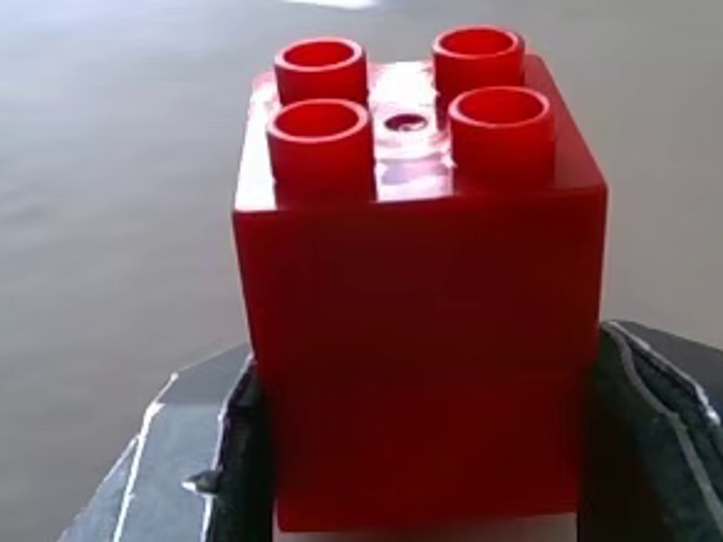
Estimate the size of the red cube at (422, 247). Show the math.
Real size ~ 4.7 cm
Endpoints: (407, 62), (445, 521)
Size in pixels = sqrt((445 - 407)**2 + (521 - 62)**2) = 461 px
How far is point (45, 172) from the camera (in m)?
0.156
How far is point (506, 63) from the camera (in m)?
0.095
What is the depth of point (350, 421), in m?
0.089
